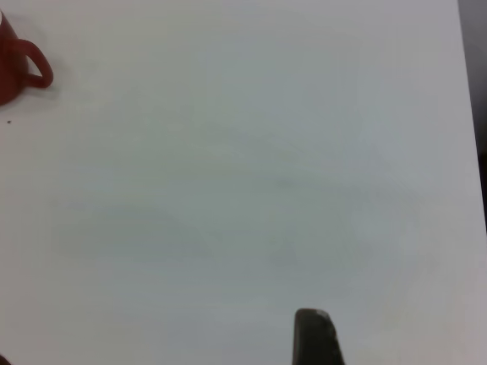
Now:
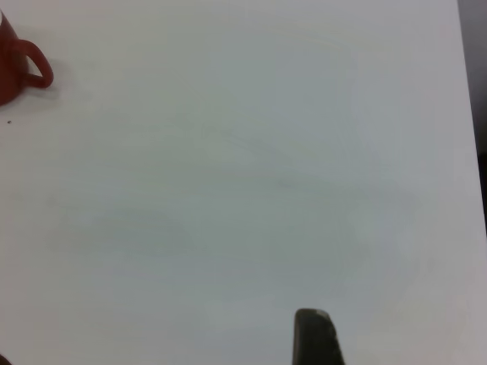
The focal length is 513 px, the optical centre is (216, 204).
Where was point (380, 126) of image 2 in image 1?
[381, 126]
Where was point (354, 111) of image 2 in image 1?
[354, 111]
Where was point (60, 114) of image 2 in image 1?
[60, 114]
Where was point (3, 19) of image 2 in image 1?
[3, 19]
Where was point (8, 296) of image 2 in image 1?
[8, 296]
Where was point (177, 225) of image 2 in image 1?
[177, 225]
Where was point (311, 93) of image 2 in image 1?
[311, 93]
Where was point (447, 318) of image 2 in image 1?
[447, 320]
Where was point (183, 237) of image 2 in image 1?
[182, 238]
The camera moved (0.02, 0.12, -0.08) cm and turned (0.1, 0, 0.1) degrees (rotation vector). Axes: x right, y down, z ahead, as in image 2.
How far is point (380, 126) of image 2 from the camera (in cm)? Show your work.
Match in image 1: (381, 126)
Lens distortion: small
Corrected for the turn = (381, 126) rotated by (-0.1, 0, -0.1) degrees = (381, 127)
Shift in x = 381 - 380 = 1 px, too small to triangulate
Depth by eye ≈ 57.8 cm
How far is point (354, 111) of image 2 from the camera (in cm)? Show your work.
Match in image 1: (354, 111)
Lens distortion: small
Corrected for the turn = (354, 111) rotated by (-0.1, 0, -0.1) degrees = (354, 112)
Shift in y = 112 - 111 = 1 px, too small to triangulate
Depth by eye ≈ 58.8 cm
